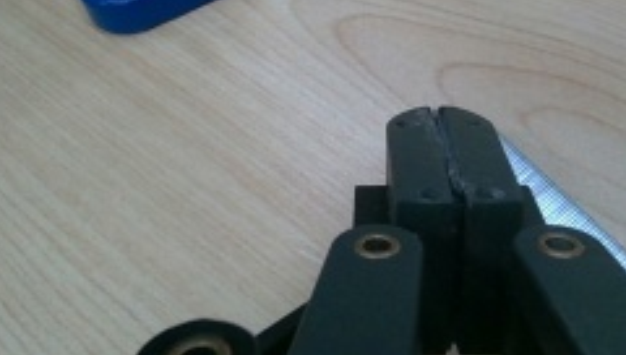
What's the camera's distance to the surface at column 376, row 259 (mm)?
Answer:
Approximately 69 mm.
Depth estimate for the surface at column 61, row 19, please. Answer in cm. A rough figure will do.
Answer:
The camera is 16 cm from the surface at column 61, row 19.
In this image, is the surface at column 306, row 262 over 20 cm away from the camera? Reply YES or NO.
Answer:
NO
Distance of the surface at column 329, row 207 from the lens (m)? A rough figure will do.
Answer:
That's 0.12 m.
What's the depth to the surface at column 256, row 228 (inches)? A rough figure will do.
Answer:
That's 5 in.
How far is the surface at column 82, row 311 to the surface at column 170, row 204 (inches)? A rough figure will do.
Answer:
approx 1 in
